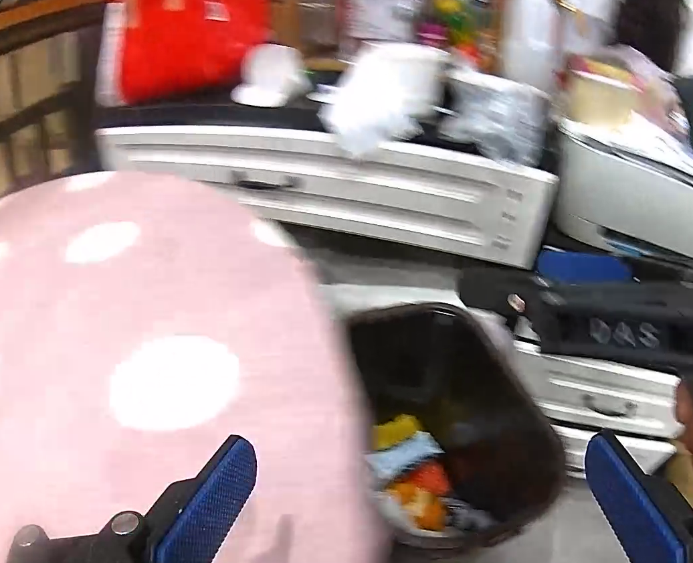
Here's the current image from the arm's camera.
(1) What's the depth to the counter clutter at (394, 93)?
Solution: Roughly 47.5 cm.
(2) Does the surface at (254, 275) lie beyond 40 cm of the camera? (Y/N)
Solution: N
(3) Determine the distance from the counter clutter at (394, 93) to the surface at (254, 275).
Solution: That's roughly 32.2 cm.
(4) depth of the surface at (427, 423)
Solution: 61.7 cm, roughly.
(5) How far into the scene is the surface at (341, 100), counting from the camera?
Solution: It's 49.4 cm away.
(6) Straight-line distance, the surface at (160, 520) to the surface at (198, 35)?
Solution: Approximately 66.9 cm.
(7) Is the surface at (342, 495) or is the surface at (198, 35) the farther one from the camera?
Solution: the surface at (198, 35)
